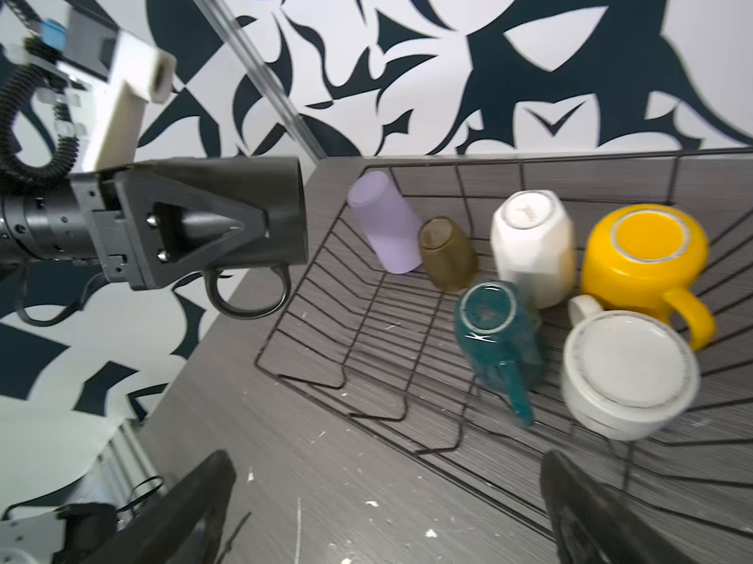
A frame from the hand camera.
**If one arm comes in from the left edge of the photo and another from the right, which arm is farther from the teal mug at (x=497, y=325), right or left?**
left

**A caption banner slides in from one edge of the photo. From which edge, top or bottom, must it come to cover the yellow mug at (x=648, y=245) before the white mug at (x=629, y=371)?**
top

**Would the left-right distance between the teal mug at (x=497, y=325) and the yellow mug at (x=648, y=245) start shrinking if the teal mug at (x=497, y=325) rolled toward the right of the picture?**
yes

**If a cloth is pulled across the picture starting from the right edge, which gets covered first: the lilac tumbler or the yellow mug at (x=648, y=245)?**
the yellow mug

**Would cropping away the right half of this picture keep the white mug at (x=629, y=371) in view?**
no

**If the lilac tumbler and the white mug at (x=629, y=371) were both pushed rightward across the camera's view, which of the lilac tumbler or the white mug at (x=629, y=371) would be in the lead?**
the white mug

